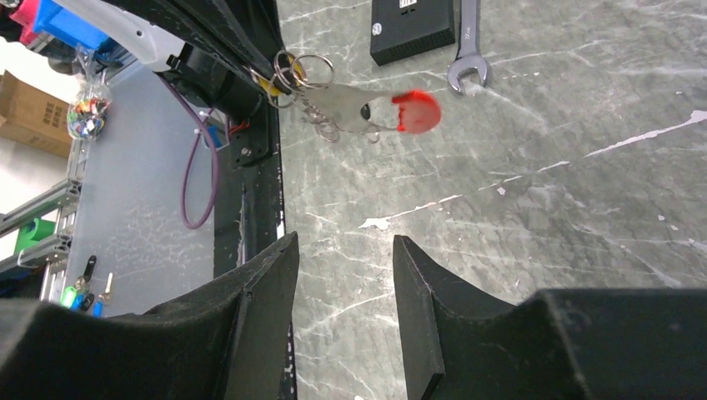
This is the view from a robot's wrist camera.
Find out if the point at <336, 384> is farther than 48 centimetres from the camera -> No.
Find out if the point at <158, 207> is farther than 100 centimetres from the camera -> No.
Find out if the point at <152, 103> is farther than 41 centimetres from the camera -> Yes.
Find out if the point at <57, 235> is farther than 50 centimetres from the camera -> Yes.
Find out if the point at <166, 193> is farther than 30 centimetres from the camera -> Yes.
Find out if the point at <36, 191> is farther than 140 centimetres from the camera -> Yes.
